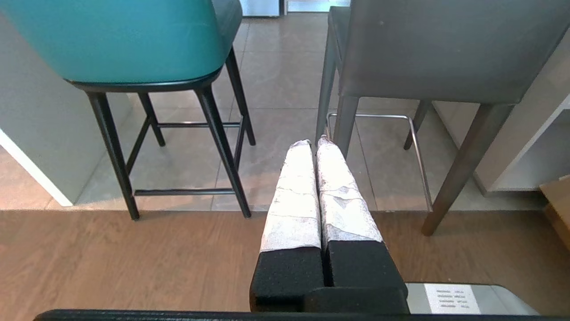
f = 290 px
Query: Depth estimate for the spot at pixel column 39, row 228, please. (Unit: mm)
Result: That's 949 millimetres.
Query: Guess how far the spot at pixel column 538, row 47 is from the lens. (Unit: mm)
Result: That's 492 millimetres.
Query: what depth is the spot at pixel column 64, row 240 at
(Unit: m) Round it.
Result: Around 0.91 metres.
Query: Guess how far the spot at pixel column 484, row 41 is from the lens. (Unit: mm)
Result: That's 491 millimetres.
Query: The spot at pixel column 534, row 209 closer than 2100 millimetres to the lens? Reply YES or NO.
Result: YES
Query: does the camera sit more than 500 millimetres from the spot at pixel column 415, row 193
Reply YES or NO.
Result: YES
